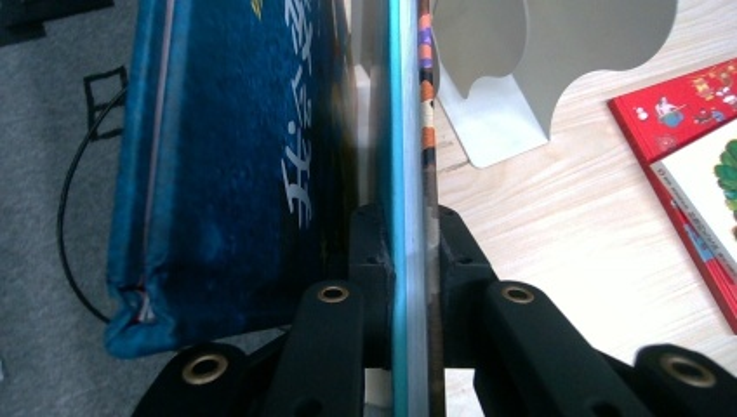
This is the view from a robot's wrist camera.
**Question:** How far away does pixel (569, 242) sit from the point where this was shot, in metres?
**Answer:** 0.350 m

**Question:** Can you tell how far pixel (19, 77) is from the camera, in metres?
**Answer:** 1.067 m

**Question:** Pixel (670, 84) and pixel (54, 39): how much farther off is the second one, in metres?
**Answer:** 0.714 m

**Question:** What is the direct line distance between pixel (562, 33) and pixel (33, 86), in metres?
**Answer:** 1.355 m

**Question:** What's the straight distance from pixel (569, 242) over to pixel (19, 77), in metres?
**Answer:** 1.437 m

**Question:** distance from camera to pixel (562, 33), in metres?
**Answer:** 0.307 m

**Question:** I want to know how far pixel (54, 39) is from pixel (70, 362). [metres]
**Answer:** 0.916 m

